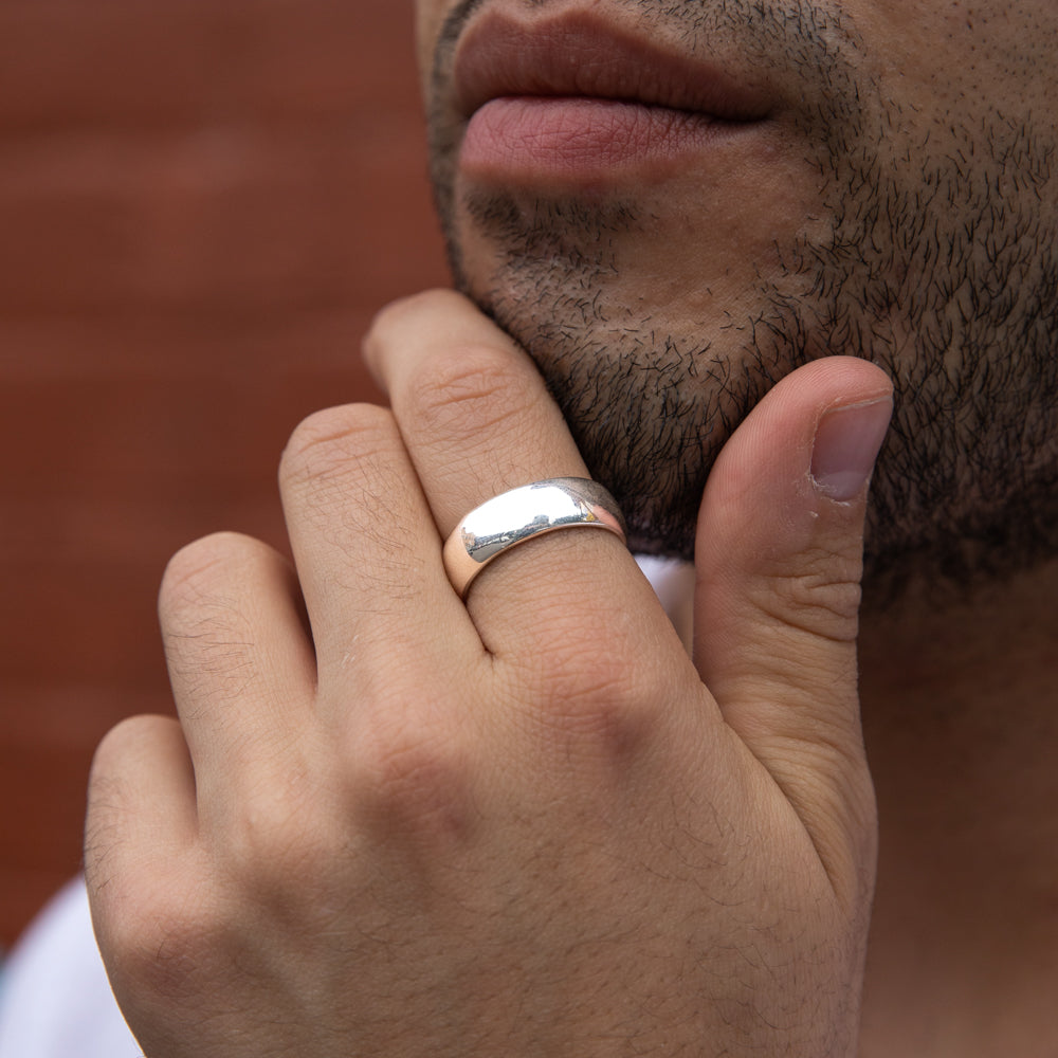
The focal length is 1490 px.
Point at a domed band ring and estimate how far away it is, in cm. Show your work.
Position in the image: (527, 522)
Opposite edges: (442, 553), (607, 492)
Size in the image = √((607 - 442)² + (553 - 492)²) = 176 px
Actual size ≈ 2.1 cm
Distance from the camera = focal length · actual size / size in the image = 1490 · 2.1 / 176 = 17.8 cm
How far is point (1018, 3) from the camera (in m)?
0.182
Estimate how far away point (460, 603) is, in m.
0.178
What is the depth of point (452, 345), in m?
0.197
